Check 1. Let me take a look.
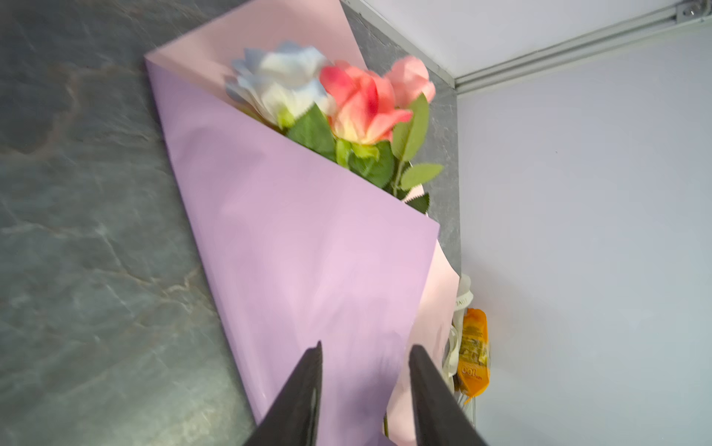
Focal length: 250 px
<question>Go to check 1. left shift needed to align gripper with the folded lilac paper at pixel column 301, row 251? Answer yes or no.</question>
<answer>yes</answer>
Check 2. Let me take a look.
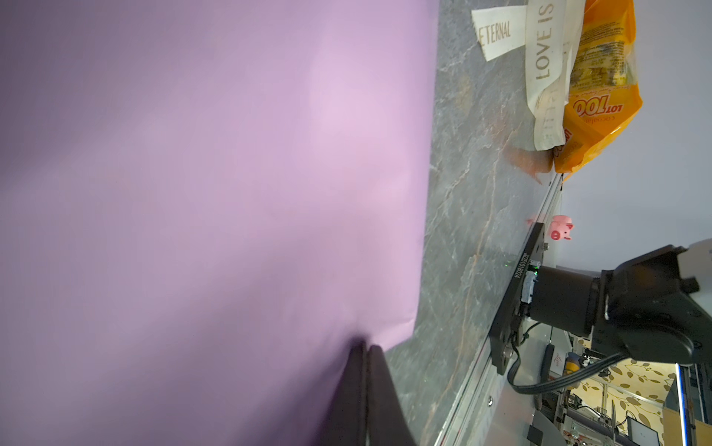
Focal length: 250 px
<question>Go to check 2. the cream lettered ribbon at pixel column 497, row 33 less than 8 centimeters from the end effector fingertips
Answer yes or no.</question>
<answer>no</answer>
